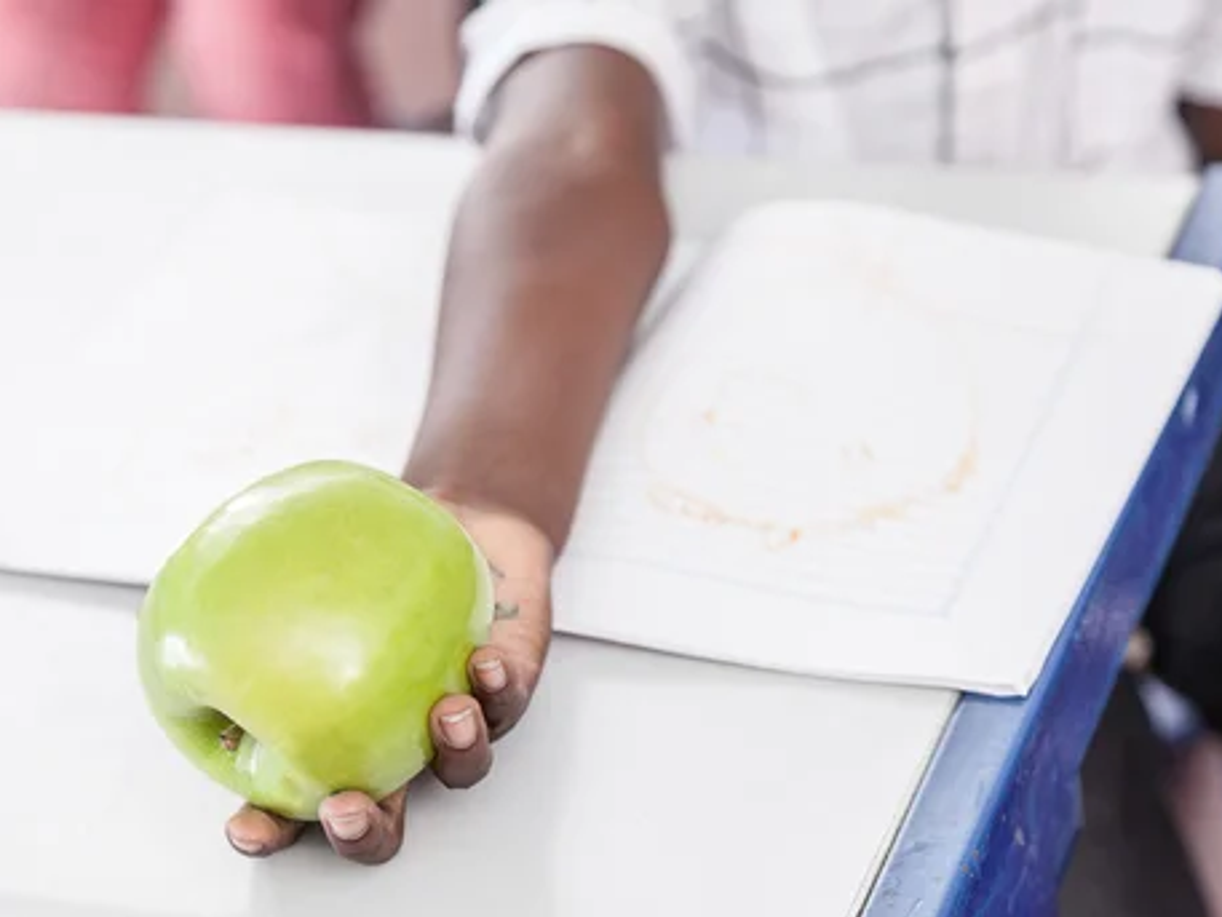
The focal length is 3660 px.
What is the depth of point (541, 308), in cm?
103.0
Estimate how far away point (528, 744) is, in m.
0.89
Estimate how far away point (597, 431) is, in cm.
99.6
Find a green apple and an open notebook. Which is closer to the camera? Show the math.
Green apple: at (314, 634), depth ≈ 83.6 cm
Open notebook: at (712, 466), depth ≈ 97.2 cm
Depths: 83.6 < 97.2
Answer: green apple
